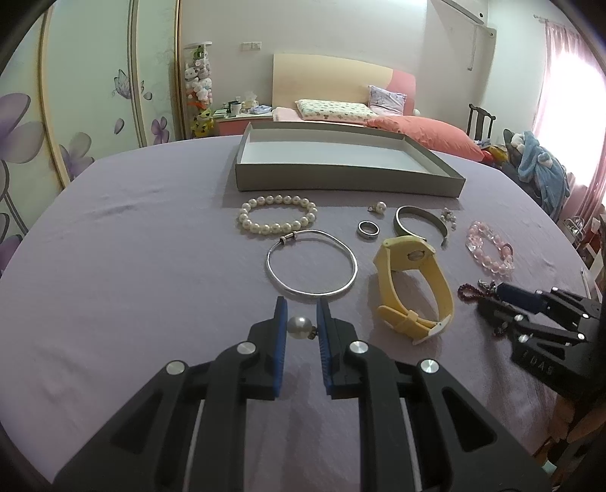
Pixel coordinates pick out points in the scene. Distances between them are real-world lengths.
Please determine how far apart the spot at (438, 122) and the spot at (335, 106) are. Approx. 87 centimeters
Tell me how far into the scene the pearl earring near (299, 327) sits, measured from the camera. Approx. 11 centimeters
How far away does the spot at (302, 86) sit from the point where this was shot? Approx. 174 centimeters
How far is the pearl earring near (299, 327) from the spot at (453, 101)? Approx. 314 centimeters
Find the depth of the spot at (438, 122). Approx. 117 centimeters
If you stretched a string from the spot at (123, 381) straight to the spot at (206, 126), how long would it be? Approx. 209 centimeters
